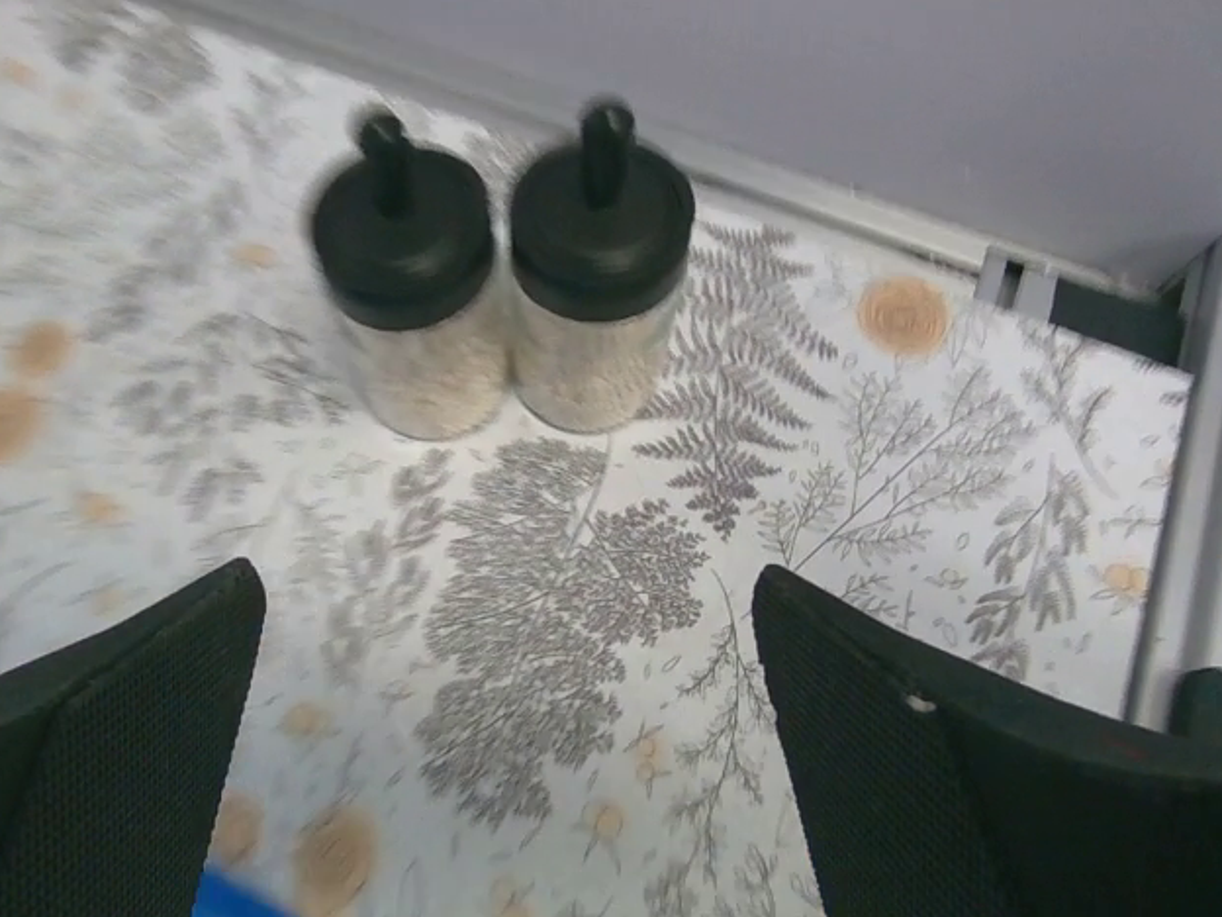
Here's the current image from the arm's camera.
Q: Measure the width of the bottle located at (602, 210) from the image. Answer in mm.
A: 57
